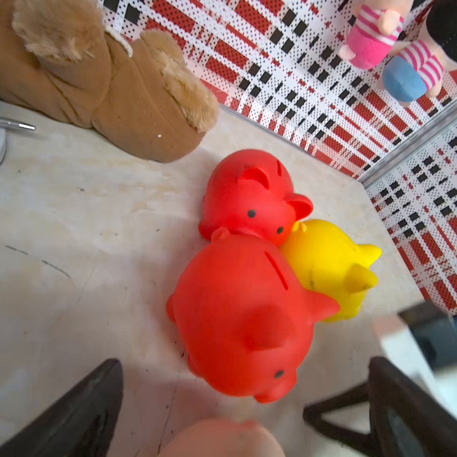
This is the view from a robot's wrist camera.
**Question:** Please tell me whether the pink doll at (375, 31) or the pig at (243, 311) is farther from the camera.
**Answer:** pink doll

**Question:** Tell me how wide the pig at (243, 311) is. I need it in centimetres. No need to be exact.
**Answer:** 11

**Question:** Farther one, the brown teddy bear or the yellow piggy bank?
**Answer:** yellow piggy bank

